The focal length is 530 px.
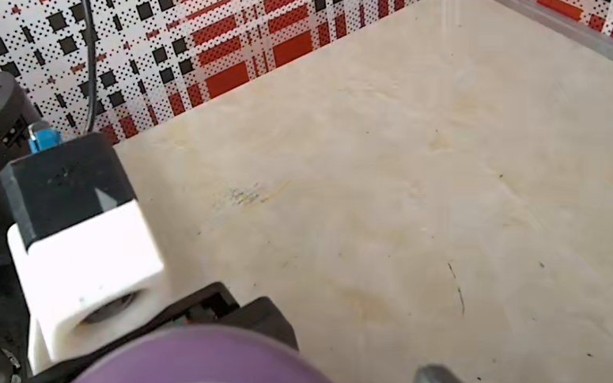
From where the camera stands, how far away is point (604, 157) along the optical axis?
0.595 metres

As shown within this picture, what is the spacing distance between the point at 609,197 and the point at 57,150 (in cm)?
54.7

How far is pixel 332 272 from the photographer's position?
541mm

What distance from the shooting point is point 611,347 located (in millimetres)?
479

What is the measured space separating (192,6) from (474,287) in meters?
0.463

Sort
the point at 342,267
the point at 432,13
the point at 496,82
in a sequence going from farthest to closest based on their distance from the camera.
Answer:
the point at 432,13 → the point at 496,82 → the point at 342,267

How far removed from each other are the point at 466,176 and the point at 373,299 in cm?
16.8

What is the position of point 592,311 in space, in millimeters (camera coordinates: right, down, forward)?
(222, 85, 498)

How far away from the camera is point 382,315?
509 millimetres

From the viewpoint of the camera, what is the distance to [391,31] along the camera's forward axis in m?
0.783

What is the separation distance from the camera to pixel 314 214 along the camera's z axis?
588 mm

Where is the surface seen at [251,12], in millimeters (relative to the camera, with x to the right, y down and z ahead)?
(-81, -242, 744)

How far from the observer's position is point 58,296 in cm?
12.4

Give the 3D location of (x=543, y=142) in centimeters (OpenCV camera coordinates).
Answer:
(24.1, -5.4, 61.6)

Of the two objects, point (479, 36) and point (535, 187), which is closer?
point (535, 187)

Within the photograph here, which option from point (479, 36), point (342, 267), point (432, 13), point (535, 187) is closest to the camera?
point (342, 267)

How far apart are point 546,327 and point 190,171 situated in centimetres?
38.8

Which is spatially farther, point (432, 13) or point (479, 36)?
point (432, 13)

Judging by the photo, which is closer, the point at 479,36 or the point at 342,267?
the point at 342,267

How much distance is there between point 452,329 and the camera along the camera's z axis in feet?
1.627

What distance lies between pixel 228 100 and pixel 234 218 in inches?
7.95

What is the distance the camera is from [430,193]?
0.589 metres

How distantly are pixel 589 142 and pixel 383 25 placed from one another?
1.015 feet
